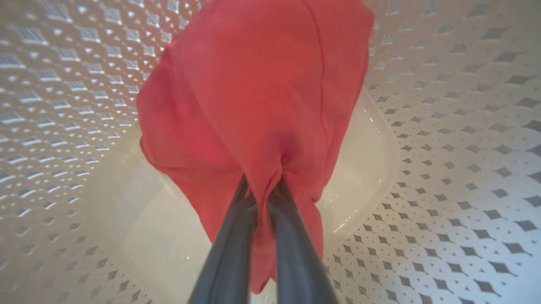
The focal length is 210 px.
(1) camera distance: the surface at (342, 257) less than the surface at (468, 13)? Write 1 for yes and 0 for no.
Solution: 0
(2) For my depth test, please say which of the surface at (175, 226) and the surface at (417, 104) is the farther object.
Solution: the surface at (175, 226)
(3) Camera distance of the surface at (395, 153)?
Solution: 163mm
